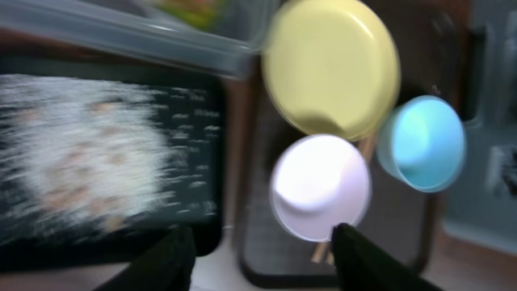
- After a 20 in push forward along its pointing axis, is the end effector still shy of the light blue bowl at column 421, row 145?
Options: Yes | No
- No
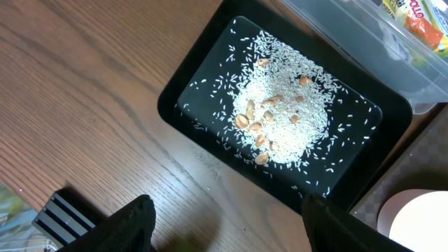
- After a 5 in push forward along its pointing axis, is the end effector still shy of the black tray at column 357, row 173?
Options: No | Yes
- Yes
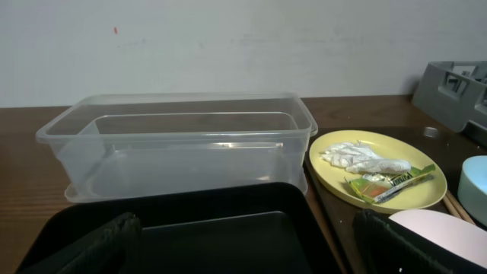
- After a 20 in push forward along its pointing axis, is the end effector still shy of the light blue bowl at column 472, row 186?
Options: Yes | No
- No
